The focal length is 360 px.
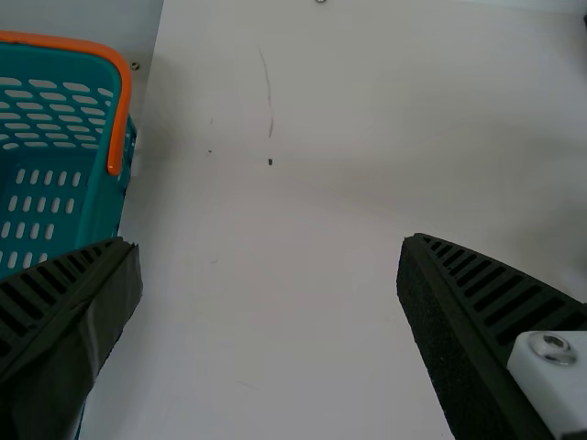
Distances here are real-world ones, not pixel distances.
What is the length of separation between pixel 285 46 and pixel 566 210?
1.084 ft

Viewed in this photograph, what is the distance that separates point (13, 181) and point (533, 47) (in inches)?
26.00

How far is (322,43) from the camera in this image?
1.264 ft

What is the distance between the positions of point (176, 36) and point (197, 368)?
32.9 centimetres

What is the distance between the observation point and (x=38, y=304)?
79mm

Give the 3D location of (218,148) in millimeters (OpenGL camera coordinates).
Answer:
(-72, 63, -343)

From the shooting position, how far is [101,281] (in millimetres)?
90

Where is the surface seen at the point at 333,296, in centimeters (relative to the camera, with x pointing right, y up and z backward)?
(3.5, -7.2, -31.1)

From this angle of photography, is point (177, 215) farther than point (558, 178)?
No

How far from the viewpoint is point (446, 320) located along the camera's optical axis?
8.1 cm

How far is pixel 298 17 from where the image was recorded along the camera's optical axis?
393 mm

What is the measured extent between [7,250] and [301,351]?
0.394m

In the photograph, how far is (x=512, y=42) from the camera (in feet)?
1.326

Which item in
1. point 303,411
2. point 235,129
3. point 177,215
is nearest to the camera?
point 303,411

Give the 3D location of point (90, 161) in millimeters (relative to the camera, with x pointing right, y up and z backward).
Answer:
(-267, 69, -467)

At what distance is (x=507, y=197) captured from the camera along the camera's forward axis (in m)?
0.350

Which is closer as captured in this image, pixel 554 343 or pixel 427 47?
pixel 554 343

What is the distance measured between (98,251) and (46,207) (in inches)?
17.35

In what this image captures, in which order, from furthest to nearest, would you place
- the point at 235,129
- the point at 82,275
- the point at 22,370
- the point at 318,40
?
the point at 318,40 → the point at 235,129 → the point at 82,275 → the point at 22,370

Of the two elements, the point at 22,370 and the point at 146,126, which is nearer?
the point at 22,370

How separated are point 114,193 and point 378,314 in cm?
24.5

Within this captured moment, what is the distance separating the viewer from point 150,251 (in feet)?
1.022

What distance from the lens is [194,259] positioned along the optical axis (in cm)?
31.2
